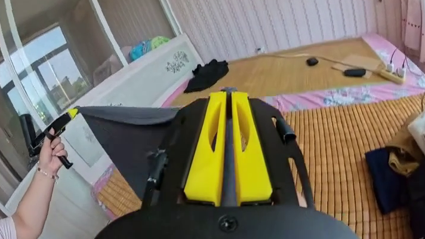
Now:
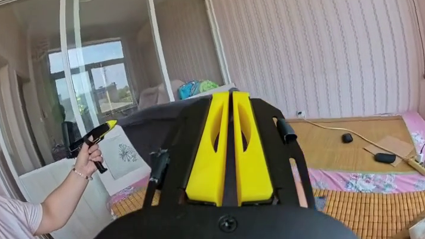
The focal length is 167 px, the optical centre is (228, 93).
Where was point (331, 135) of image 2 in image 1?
[295, 61]
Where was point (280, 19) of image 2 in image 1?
out of view
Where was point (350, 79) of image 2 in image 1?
[304, 8]
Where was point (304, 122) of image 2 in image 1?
[265, 56]
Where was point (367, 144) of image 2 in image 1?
[334, 63]
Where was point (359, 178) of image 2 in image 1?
[335, 93]
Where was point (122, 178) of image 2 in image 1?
[97, 163]
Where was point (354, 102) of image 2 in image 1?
[312, 30]
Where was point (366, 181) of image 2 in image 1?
[343, 95]
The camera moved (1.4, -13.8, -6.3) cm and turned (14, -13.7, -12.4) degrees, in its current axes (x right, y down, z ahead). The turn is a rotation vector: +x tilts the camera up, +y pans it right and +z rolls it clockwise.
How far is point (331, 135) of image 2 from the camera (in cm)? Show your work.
In image 1: (295, 61)
Lens distortion: too large to triangulate
Estimated depth ≈ 123.5 cm
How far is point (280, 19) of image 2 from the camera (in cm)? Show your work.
In image 1: out of view, so can't triangulate
Estimated depth ≈ 163.8 cm
